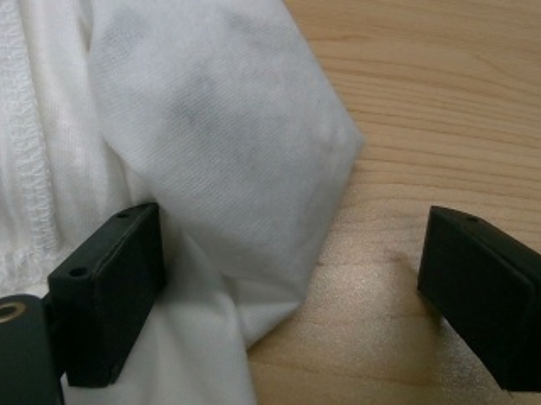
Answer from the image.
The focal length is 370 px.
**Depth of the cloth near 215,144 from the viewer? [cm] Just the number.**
8.2

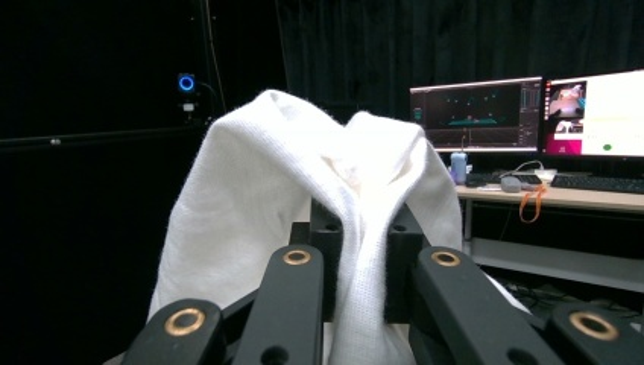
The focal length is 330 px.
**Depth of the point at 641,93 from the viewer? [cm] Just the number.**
130.1

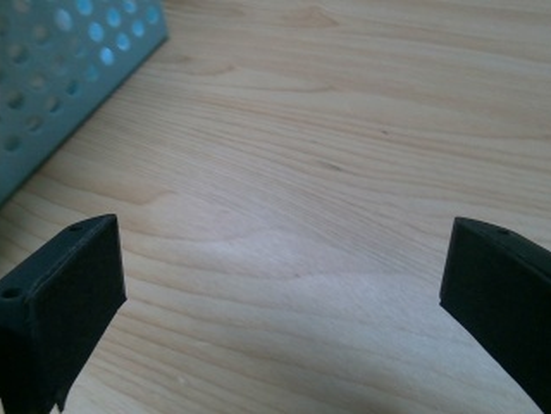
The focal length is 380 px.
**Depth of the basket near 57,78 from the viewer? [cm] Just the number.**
18.9

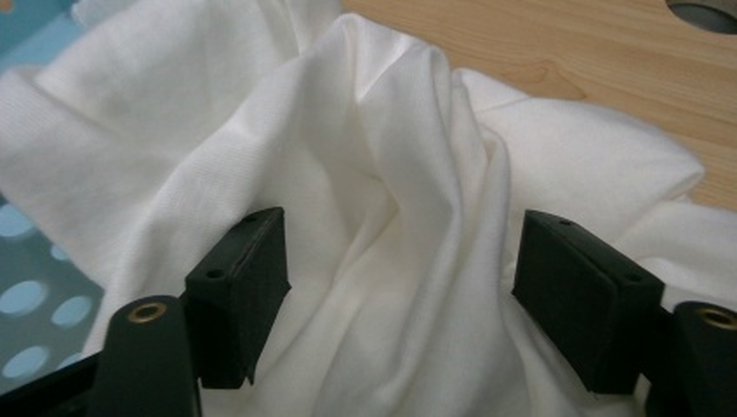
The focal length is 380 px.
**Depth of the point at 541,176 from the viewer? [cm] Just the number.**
9.9

